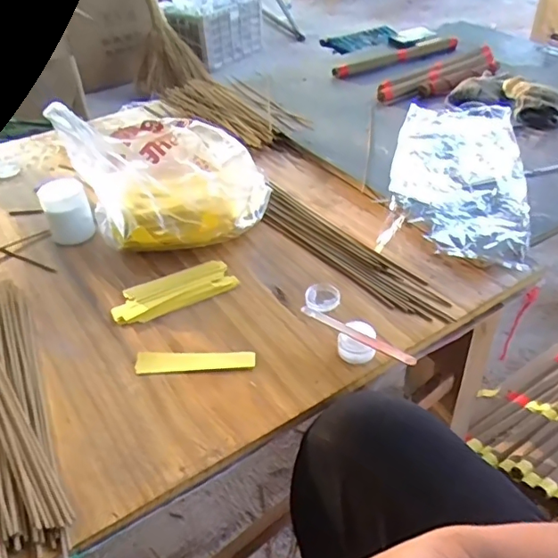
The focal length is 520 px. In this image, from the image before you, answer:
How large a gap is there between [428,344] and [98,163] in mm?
457

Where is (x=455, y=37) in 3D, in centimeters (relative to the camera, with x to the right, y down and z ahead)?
(39.4, -53.7, 116.2)

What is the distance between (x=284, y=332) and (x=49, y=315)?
0.852 ft

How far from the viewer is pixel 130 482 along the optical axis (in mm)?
417

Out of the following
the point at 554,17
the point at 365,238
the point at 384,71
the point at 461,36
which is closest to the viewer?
the point at 365,238

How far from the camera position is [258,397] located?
0.478 metres

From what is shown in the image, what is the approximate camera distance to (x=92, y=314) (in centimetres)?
57.3

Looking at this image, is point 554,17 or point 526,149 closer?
point 526,149

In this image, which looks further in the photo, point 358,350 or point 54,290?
point 54,290

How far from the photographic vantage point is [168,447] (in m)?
0.440

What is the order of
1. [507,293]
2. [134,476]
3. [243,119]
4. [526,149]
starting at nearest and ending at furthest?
[134,476], [507,293], [526,149], [243,119]

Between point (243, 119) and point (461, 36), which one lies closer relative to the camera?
point (243, 119)

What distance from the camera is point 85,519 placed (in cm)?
39.7

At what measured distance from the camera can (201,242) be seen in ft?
2.069

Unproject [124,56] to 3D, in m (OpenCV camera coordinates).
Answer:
(-0.631, -0.908, 2.131)

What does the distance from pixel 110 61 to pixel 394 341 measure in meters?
2.034

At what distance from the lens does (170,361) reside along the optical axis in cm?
51.2

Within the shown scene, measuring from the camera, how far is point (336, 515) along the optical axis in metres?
0.397

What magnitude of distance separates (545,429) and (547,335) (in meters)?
0.305

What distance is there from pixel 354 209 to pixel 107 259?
1.072 ft

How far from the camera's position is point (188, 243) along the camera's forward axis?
0.628 metres

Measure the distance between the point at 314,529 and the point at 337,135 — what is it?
622 mm

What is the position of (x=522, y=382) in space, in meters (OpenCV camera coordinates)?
(0.439, 0.187, 0.939)
